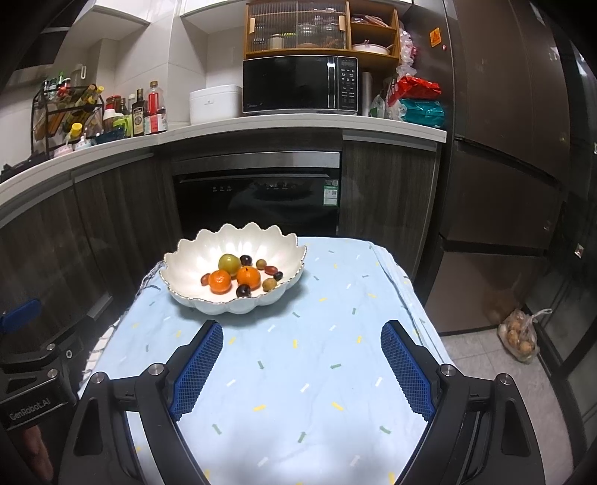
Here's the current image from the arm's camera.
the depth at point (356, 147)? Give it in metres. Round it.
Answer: 0.62 metres
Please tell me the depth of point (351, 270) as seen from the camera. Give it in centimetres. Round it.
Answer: 48 centimetres
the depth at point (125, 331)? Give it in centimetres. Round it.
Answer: 30 centimetres
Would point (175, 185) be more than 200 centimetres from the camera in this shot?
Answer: no
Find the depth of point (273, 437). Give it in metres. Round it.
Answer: 0.19 metres
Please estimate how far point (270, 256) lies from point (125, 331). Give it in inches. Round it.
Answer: 14 inches
